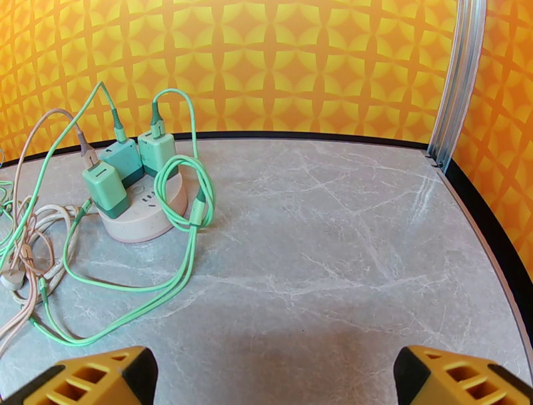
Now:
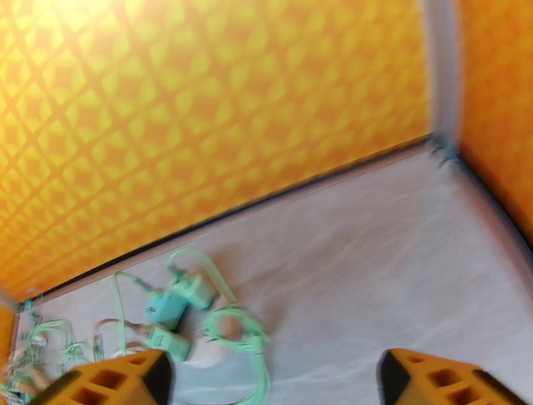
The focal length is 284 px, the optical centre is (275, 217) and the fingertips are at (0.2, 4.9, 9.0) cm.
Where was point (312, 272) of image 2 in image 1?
[280, 190]
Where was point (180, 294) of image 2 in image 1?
[144, 146]
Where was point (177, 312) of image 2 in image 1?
[130, 167]
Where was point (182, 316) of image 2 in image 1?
[133, 176]
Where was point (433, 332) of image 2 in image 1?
[398, 282]
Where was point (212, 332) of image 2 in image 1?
[158, 192]
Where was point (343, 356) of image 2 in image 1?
[288, 272]
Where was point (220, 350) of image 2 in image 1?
[157, 222]
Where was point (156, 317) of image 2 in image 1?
[107, 156]
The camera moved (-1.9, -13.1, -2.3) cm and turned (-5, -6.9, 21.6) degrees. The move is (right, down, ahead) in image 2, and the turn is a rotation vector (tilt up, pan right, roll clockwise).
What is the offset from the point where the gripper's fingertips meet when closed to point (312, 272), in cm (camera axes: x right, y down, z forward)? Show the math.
Same point in image 1: (280, 190)
Lens distortion: small
Without the rotation = (280, 190) rotated by (5, 6.9, -21.6) degrees = (299, 159)
Shift in y = 159 − 272 = -113 px
Pixels from centre = 159 − 217 = -58 px
Depth = (focal length × move down − pixels from centre × move ahead) / shift = (284 × (-13.1) − (-58) × (-2.3)) / (-113) = (-3720.4 − 133.4) / (-113) = -3853.8 / (-113) = 34.1 cm
Right of the camera ≈ 4.6 cm
Down from the camera ≈ 6.7 cm
Offset = (right, down, depth) − fingertips = (4.6, 6.7, 34.1) − (0.2, 4.9, 9.0) = (4.4, 1.8, 25.1) cm
If I closed now, would that point be between the fingertips? no
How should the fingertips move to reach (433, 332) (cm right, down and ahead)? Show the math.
Same point in image 1: (398, 282)
Lens distortion: too large to triangulate
Depth by eye ≈ 23.9 cm
Right of the camera ≈ 16.5 cm
Down from the camera ≈ 12.0 cm
Offset = (right, down, depth) − fingertips = (16.5, 12.0, 23.9) − (0.2, 4.9, 9.0) = (16.3, 7.1, 14.9) cm
If I closed now, would that point be between the fingertips? no
